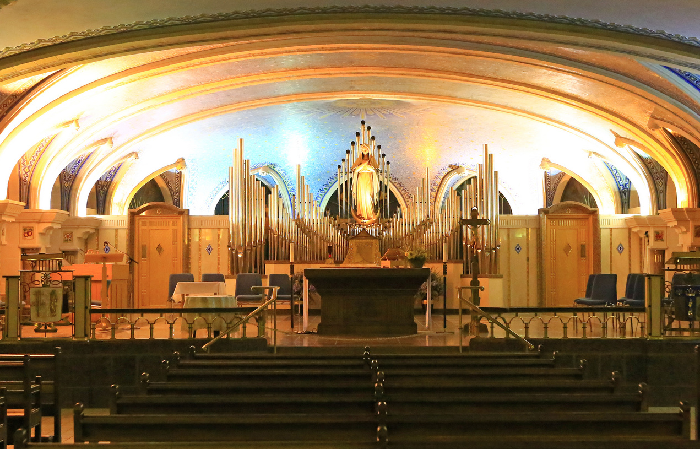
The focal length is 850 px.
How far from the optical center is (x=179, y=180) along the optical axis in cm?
1811

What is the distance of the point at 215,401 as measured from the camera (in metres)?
4.27

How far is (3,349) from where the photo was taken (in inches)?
335

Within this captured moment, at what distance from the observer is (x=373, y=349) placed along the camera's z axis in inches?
333

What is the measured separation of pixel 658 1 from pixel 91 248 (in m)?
12.0

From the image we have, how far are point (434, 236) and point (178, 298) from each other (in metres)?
4.93

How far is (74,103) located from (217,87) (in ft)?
6.82

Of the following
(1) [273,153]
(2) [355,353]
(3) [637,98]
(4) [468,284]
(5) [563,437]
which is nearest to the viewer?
(5) [563,437]

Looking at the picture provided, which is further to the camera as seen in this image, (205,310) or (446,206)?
(446,206)

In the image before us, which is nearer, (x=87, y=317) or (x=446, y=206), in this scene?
(x=87, y=317)

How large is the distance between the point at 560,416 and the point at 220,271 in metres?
13.5

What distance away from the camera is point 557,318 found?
13322 mm

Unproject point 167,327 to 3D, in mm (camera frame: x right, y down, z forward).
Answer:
(-2574, 1451, 12066)

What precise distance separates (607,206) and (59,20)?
12.6 meters

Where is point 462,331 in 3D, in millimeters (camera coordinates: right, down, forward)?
(1331, 1265, 10072)

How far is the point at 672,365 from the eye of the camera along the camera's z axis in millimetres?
8525

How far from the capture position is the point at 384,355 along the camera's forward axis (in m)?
6.82

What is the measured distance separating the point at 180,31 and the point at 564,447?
677cm

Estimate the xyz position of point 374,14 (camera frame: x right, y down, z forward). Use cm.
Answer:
(26, -223, 905)

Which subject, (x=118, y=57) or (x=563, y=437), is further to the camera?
(x=118, y=57)

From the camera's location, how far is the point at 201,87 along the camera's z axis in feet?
42.4

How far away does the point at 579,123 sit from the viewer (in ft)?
48.1

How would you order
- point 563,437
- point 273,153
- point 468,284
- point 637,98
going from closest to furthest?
point 563,437 < point 637,98 < point 468,284 < point 273,153
